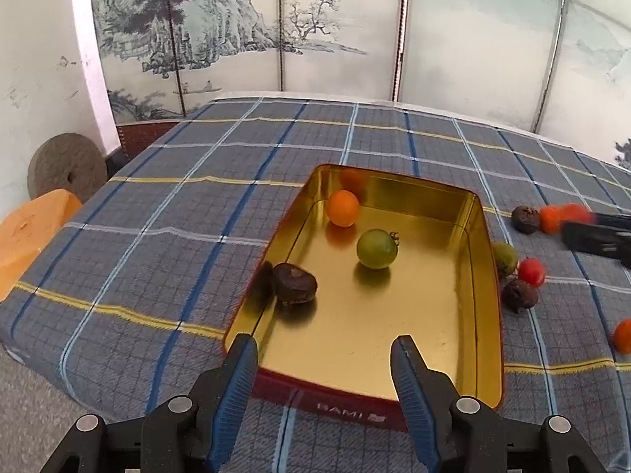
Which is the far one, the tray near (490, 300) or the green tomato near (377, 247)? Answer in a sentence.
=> Between the tray near (490, 300) and the green tomato near (377, 247), the one lying at greater depth is the green tomato.
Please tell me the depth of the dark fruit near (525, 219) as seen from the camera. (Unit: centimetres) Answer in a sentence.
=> In this image, the depth of the dark fruit near (525, 219) is roughly 33.4 centimetres.
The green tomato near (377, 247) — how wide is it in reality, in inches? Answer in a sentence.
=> The breadth of the green tomato near (377, 247) is about 1.5 inches.
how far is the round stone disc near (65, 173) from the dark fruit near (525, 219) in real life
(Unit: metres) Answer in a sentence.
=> The dark fruit near (525, 219) and the round stone disc near (65, 173) are 1.722 metres apart.
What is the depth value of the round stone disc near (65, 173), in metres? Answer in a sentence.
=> The round stone disc near (65, 173) is at a depth of 1.168 metres.
